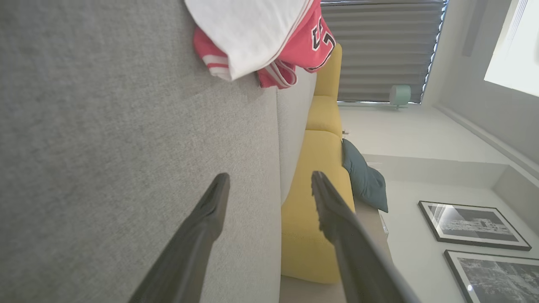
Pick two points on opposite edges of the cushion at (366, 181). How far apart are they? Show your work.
Actual span ≈ 46.2 cm
Endpoints: (353, 145), (376, 208)
Span in pixels = √((376 - 353)² + (208 - 145)²) = 67 px
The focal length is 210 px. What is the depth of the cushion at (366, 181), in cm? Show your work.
Depth = focal length × actual span / span in pixels = 210 × 46.2 / 67 = 144.8 cm
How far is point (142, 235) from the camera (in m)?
0.119
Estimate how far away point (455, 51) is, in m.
2.891
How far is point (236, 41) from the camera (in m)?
0.142
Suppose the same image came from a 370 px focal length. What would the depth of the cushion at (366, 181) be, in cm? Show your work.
Depth = focal length × actual span / span in pixels = 370 × 46.2 / 67 = 255.1 cm
